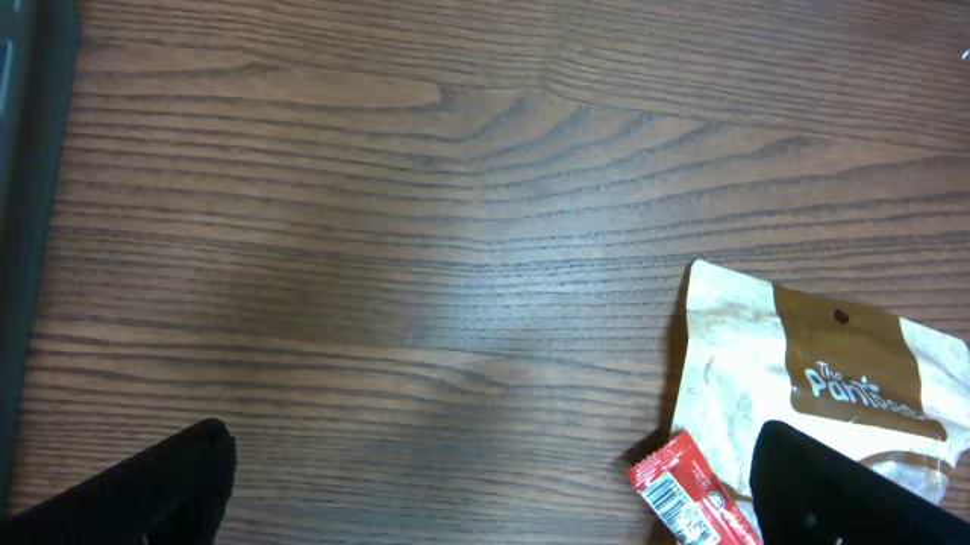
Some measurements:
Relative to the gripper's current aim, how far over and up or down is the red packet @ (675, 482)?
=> Aligning the claw with the red packet @ (675, 482) in the gripper's own frame takes 0.082 metres to the right and 0.102 metres down.
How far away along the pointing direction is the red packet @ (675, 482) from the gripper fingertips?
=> The along-axis distance from the fingertips to the red packet @ (675, 482) works out to 0.080 metres.
